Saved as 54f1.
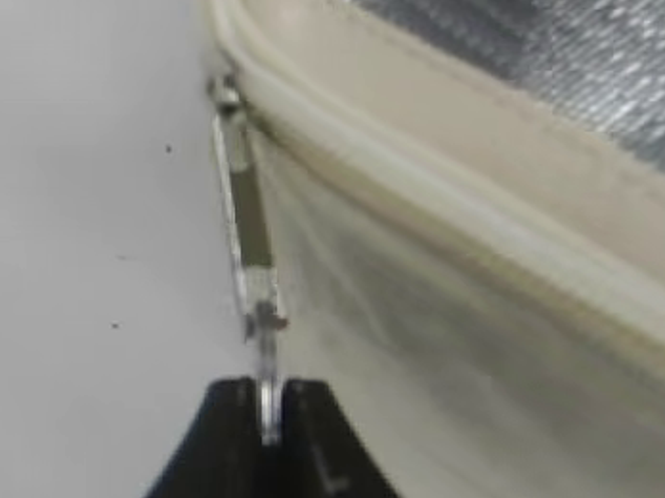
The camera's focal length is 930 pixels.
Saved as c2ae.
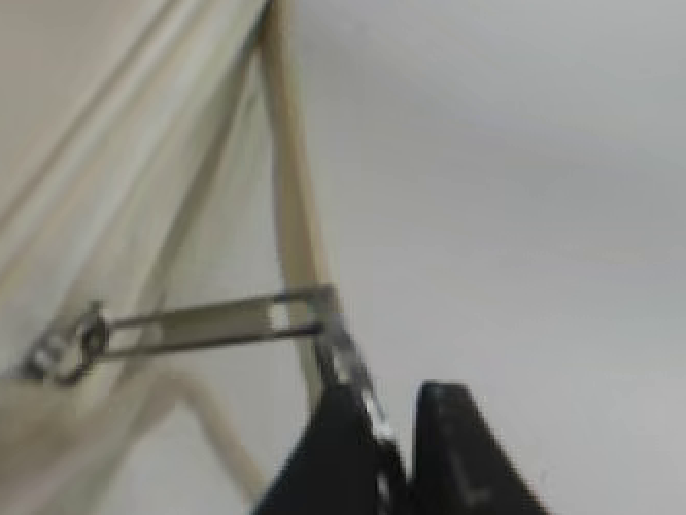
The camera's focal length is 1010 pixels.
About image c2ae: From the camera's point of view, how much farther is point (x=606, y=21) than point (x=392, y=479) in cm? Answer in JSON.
{"value_cm": 15.7}

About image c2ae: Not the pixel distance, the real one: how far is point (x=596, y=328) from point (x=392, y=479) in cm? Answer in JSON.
{"value_cm": 13.8}

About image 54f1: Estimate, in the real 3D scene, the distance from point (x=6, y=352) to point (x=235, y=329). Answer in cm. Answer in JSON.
{"value_cm": 5.4}

